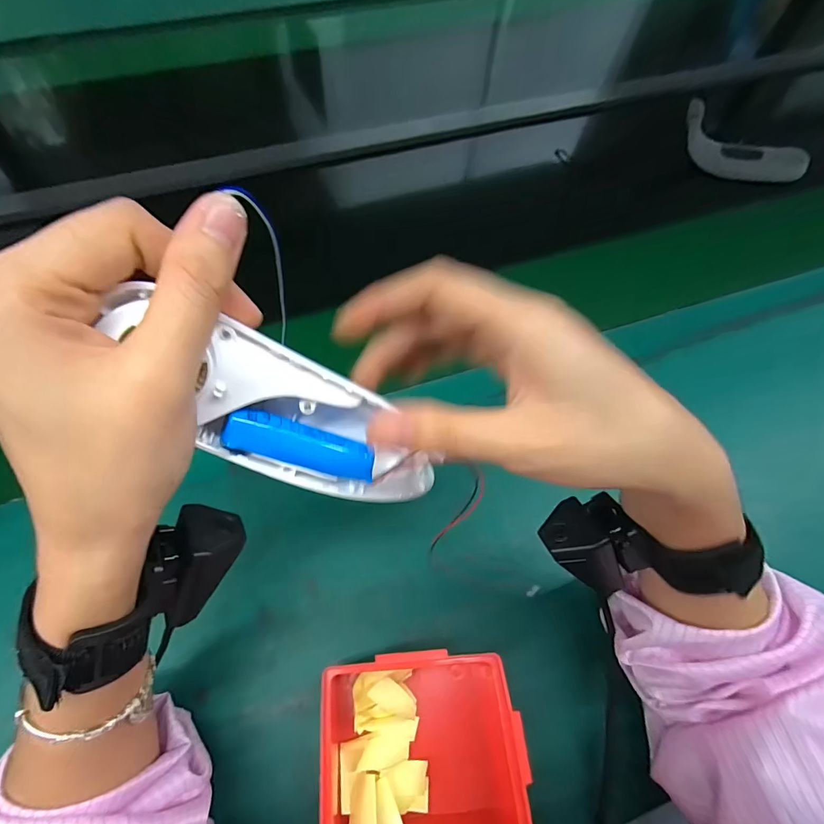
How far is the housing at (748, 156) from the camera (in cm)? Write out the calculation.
Edge pixels: (686, 114), (806, 173)
True span ≈ 18.6 cm
Apparent span = sqrt((806 - 686)^2 + (173 - 114)^2) = 134 px
Focal length ≈ 410 px
Distance = focal length * true span / apparent span = 410 * 18.6 / 134 = 56.9 cm
